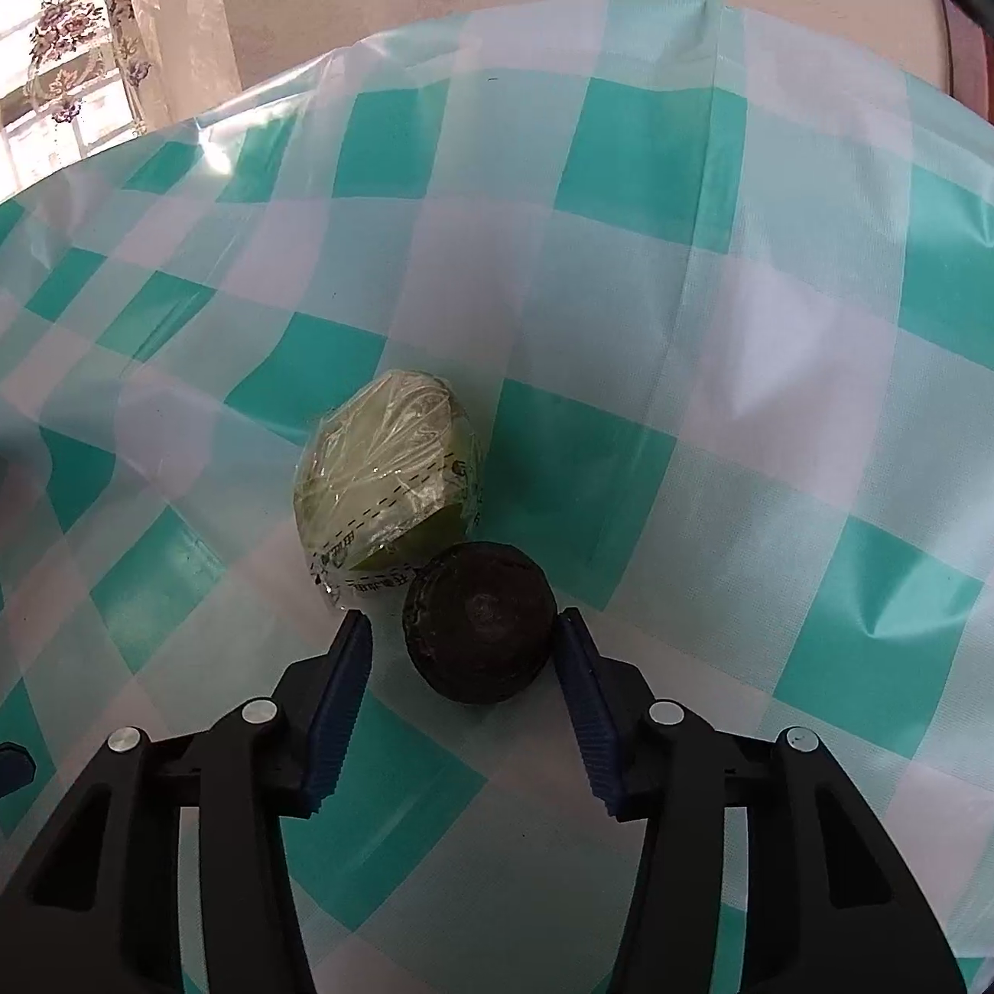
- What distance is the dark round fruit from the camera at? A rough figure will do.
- 109mm.
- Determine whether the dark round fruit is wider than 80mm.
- No.
